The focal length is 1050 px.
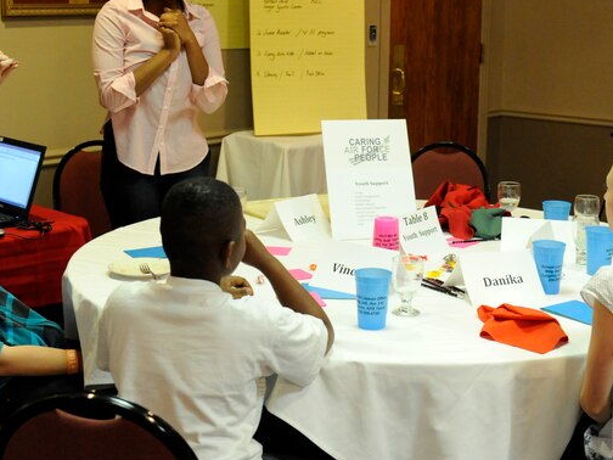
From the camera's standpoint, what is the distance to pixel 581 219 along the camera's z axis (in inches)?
115

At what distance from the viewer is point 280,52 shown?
519cm

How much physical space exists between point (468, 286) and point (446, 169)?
68.4 inches

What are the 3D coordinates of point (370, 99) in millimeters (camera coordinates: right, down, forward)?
(364, -745, 5957)

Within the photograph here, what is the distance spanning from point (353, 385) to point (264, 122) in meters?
3.15

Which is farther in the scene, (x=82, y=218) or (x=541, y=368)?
(x=82, y=218)

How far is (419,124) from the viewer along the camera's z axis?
20.7 ft

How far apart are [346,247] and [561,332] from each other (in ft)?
2.73

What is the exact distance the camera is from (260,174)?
5112mm

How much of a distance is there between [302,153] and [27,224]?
1.75 meters

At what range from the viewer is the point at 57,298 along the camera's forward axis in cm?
364

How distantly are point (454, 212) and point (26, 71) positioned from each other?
214 centimetres

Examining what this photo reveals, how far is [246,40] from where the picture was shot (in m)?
5.37

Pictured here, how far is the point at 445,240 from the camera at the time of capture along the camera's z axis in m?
3.11

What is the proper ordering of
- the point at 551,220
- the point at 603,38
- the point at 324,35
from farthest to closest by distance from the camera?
the point at 603,38 → the point at 324,35 → the point at 551,220

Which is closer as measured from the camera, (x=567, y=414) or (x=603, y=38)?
(x=567, y=414)

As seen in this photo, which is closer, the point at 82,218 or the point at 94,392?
the point at 94,392

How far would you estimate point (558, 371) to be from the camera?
2.16 m

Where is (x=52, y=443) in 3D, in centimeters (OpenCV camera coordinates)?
(-39, 33, 165)

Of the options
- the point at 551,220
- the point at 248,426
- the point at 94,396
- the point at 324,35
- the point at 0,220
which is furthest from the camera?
the point at 324,35

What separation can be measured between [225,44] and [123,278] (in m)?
2.80

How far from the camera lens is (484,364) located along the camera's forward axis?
2122 mm

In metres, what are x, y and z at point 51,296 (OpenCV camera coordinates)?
(-0.86, 0.22, 3.60)
